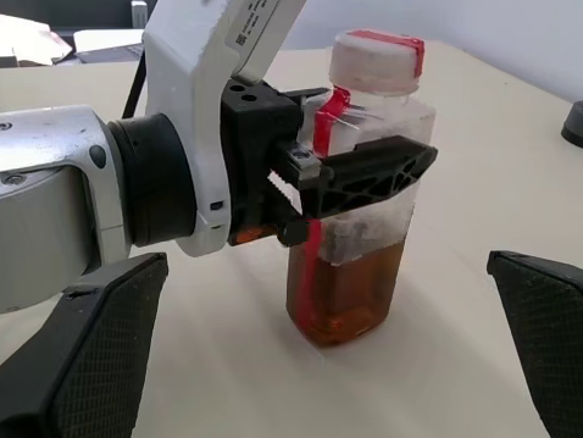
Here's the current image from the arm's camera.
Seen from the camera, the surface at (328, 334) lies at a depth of 0.260 m.
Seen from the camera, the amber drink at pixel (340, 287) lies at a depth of 0.243 m.
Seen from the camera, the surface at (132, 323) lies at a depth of 0.081 m.
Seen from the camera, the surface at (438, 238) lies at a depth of 0.355 m.
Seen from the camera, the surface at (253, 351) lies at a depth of 0.258 m.
